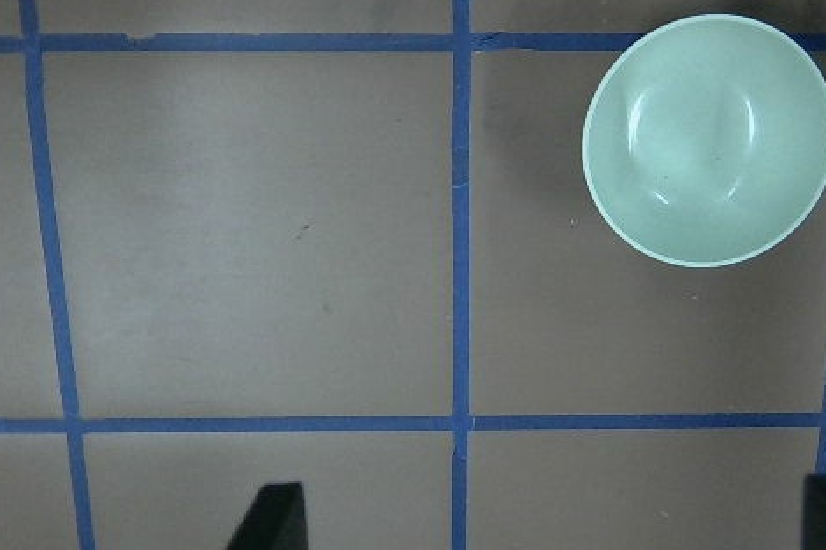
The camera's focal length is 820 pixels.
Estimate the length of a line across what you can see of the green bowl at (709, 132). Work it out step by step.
Real size ≈ 13.5 cm
Opposite edges: (618, 233), (802, 49)
Size in the image = √((802 - 618)² + (233 - 49)²) = 260 px
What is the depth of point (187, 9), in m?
0.463
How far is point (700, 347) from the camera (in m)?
0.516
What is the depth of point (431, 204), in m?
0.491
